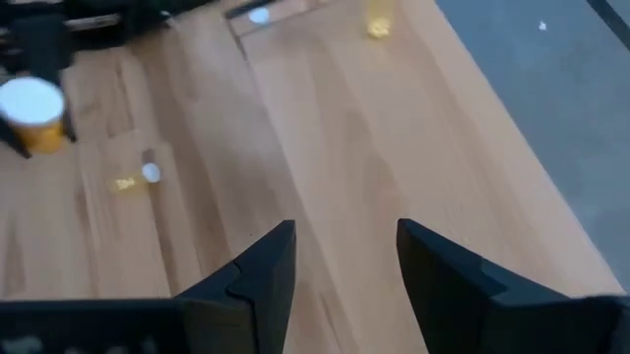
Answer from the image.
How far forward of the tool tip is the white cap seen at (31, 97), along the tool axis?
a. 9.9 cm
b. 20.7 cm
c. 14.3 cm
a.
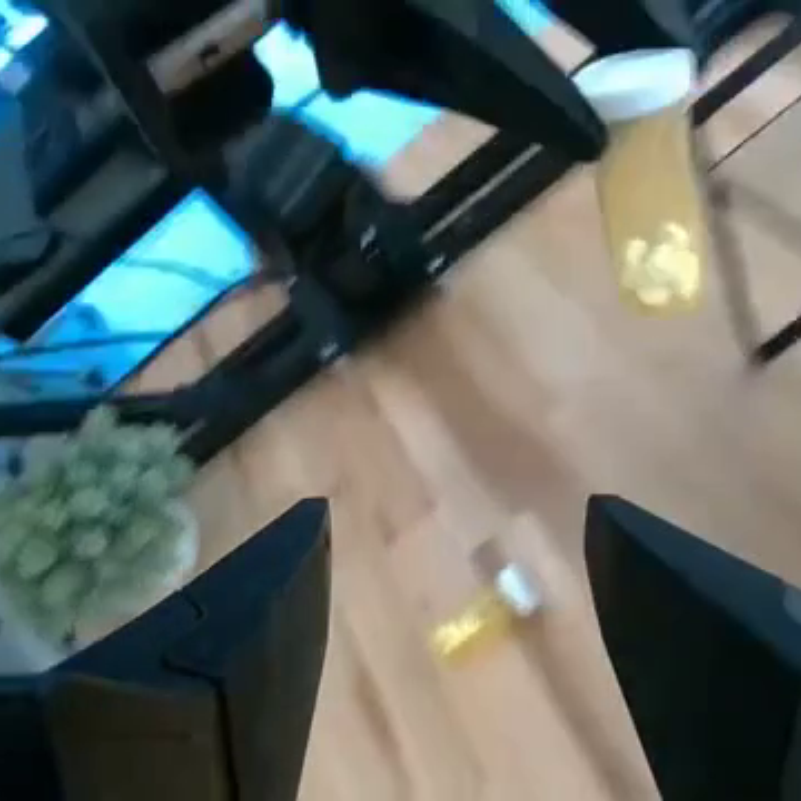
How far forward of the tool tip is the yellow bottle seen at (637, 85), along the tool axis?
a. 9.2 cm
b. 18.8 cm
a.
